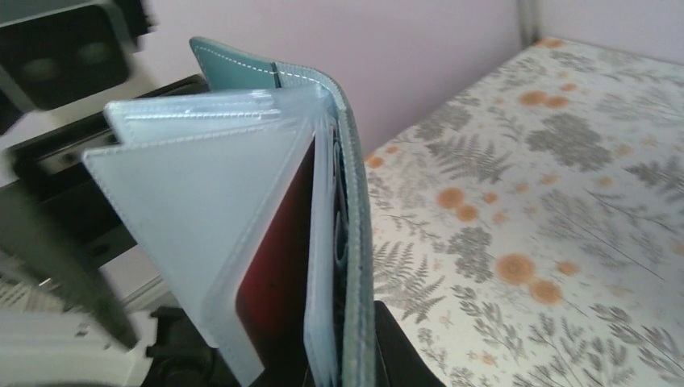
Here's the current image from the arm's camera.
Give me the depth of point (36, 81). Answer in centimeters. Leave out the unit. 13.6
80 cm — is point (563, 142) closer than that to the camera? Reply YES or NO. YES
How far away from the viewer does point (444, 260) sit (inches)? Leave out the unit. 18.1
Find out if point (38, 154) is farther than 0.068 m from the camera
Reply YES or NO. YES
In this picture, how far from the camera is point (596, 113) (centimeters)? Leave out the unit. 50.6
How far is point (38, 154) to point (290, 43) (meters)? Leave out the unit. 0.462
